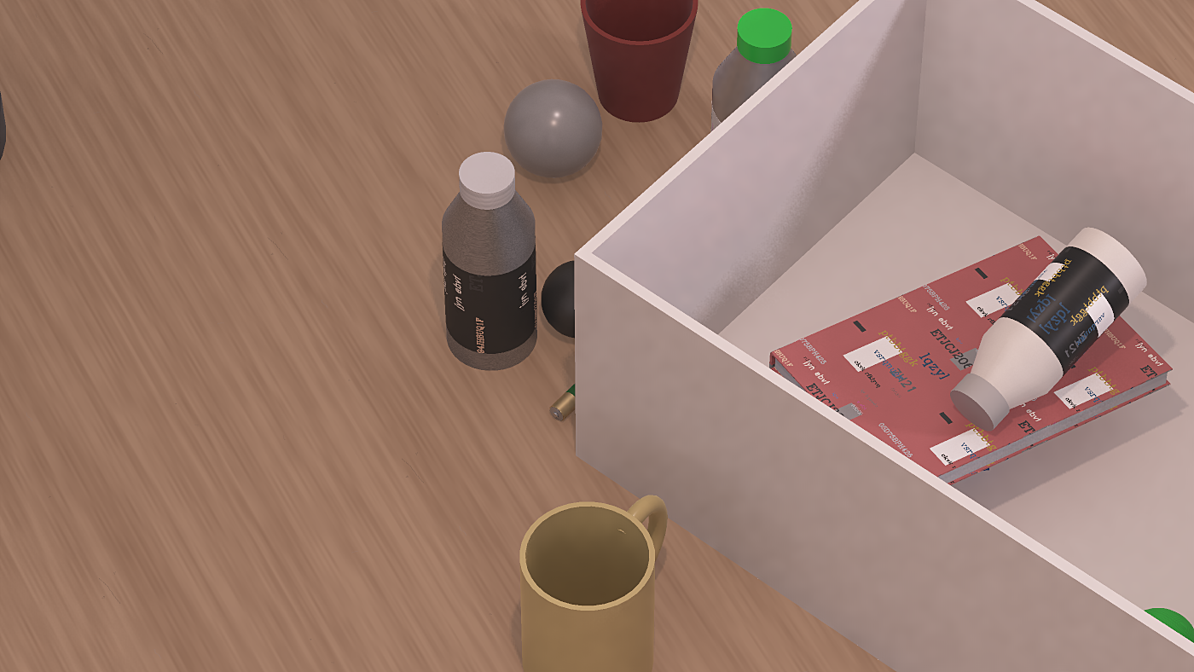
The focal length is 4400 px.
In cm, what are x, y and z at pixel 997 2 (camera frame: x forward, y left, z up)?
(240.6, -21.9, 18.3)

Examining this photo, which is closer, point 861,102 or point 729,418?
point 729,418

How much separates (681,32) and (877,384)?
0.270 meters

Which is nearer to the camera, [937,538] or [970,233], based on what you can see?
[937,538]

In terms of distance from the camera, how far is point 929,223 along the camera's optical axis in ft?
8.241

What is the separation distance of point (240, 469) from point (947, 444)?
1.274 feet

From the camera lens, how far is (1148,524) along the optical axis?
7.794 ft

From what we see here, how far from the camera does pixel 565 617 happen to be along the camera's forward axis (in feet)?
7.345

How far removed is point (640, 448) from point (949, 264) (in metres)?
0.244

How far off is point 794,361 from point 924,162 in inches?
8.84

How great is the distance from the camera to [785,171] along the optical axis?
2418 mm

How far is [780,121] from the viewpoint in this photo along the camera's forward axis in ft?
7.805

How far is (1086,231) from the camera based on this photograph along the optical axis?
2346 mm

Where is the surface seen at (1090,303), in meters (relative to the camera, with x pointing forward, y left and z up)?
(2.324, -0.261, 0.017)

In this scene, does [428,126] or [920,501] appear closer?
[920,501]

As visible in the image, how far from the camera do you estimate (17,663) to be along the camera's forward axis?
7.618 feet

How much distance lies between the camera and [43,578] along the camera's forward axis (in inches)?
92.80
